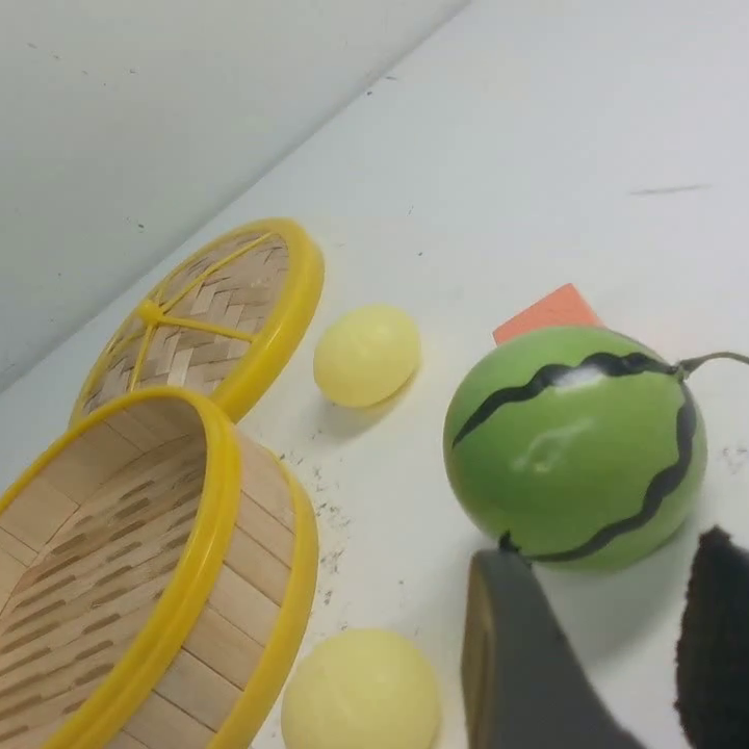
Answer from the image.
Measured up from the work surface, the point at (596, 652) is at 0.000 metres.
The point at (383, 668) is 0.031 metres above the work surface.
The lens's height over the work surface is 0.249 metres.
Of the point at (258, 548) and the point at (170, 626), the point at (258, 548) is lower.
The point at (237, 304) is 0.026 metres above the work surface.
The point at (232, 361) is 0.020 metres above the work surface.
